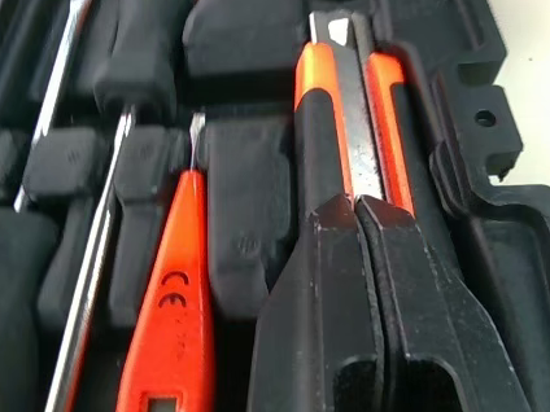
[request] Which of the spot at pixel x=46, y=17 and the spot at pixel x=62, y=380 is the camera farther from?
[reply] spot at pixel x=46, y=17
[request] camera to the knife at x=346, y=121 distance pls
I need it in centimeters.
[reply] 12.5
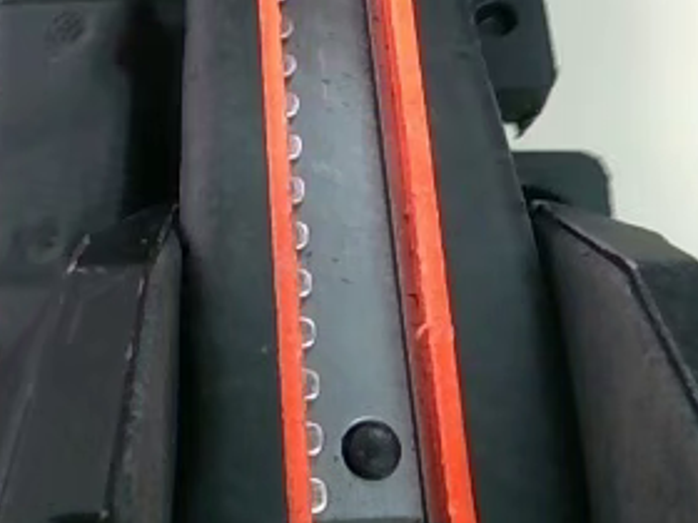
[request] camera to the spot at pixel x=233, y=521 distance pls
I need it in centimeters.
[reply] 7.6
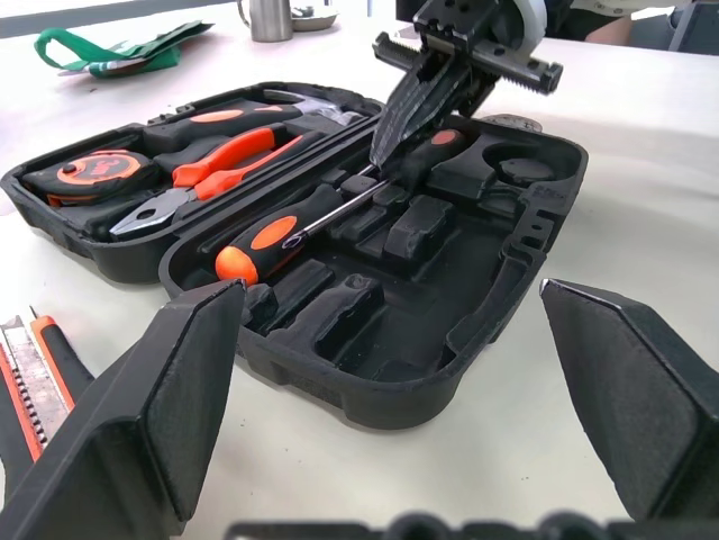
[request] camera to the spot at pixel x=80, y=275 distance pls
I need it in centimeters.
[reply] 22.4
